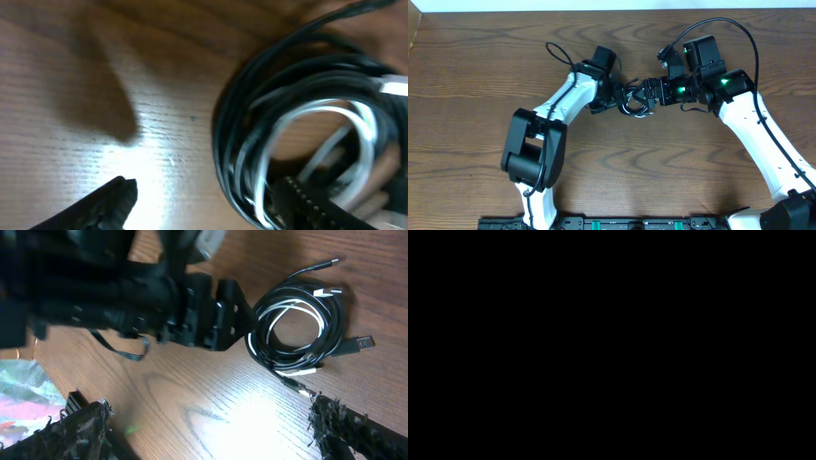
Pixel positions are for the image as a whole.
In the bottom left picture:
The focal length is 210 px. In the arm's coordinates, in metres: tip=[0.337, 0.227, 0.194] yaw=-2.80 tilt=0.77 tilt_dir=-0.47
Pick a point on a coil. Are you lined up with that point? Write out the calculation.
Coil: at (299, 326)
Spot straight below the gripper: (290, 385)
Error right in the picture ≈ 0.015 m
Error up in the picture ≈ 0.074 m
Picture right, in the arm's axes = (cos(yaw), sin(yaw)) = (cos(-2.80), sin(-2.80)) = (-0.942, -0.335)
Picture up, in the arm's axes = (-sin(yaw), cos(yaw)) = (0.335, -0.942)
Move = error right * picture right + error up * picture up = 0.015 * (-0.942, -0.335) + 0.074 * (0.335, -0.942) = (0.011, -0.075) m
Target = tip + move = (0.337, 0.227) + (0.011, -0.075) = (0.348, 0.152) m
Length of the move = sqrt(0.011^2 + (-0.075)^2) = 0.076 m
Lined up (within 0.02 m)? 0.076 >= 0.02, so no
